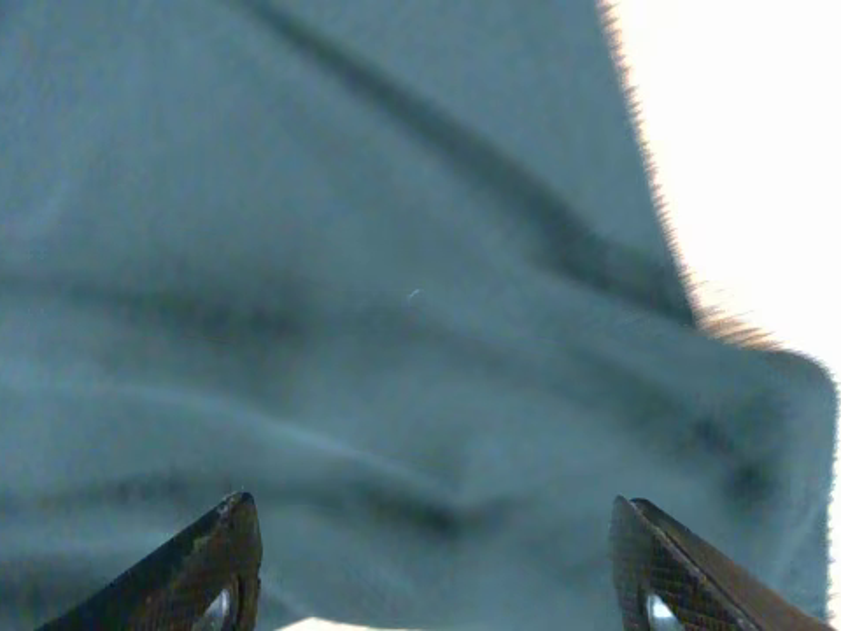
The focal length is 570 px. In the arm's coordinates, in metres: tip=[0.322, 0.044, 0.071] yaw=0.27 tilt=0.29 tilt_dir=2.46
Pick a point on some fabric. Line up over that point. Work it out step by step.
Fabric: at (288, 279)
Where the gripper would land: (496, 378)
Gap right in the image ≈ -0.067 m
Gap up in the image ≈ 0.028 m
Image right, in the arm's axes = (cos(yaw), sin(yaw)) = (cos(0.27), sin(0.27)) = (0.964, 0.267)
Image up, in the arm's axes = (-sin(yaw), cos(yaw)) = (-0.267, 0.964)
Move = gap right × image right + gap up × image up = -0.067 × (0.964, 0.267) + 0.028 × (-0.267, 0.964) = (-0.072, 0.009) m
Goal = tip + move = (0.322, 0.044) + (-0.072, 0.009) = (0.250, 0.053) m
Length of the move = √((-0.072)² + 0.009²) = 0.073 m
Lined up before the move (within 0.02 m)? 0.073 ≥ 0.02, so no
